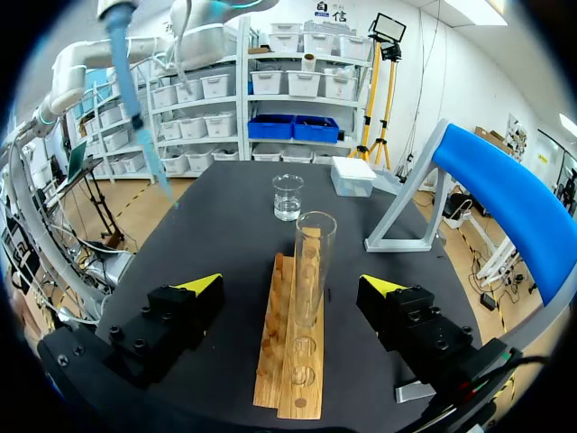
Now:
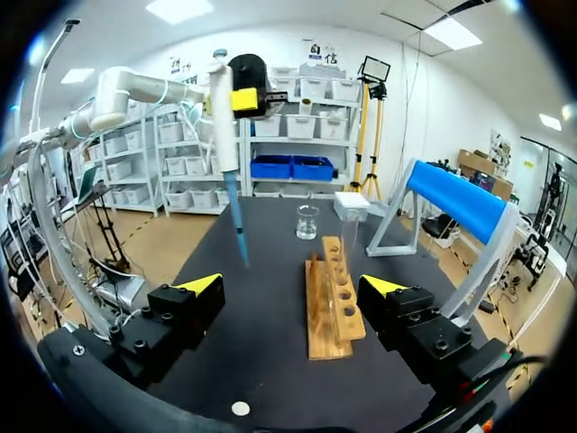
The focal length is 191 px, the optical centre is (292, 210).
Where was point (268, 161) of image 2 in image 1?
[267, 120]
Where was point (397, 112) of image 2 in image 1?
[411, 77]
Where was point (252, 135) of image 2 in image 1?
[250, 93]
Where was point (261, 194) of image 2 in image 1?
[259, 156]
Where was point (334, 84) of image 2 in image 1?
[342, 40]
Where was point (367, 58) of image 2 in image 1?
[379, 15]
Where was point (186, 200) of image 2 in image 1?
[182, 164]
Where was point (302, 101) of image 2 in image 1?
[305, 56]
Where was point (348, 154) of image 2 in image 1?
[356, 116]
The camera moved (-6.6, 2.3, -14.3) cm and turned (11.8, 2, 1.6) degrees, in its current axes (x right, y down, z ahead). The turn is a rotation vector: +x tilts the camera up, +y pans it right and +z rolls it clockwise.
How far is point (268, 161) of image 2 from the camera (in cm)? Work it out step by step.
Same point in image 1: (267, 120)
Lens distortion: too large to triangulate
Estimated depth ~ 227.5 cm
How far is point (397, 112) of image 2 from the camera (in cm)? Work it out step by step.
Same point in image 1: (411, 77)
Lens distortion: too large to triangulate
Estimated depth ~ 205.1 cm
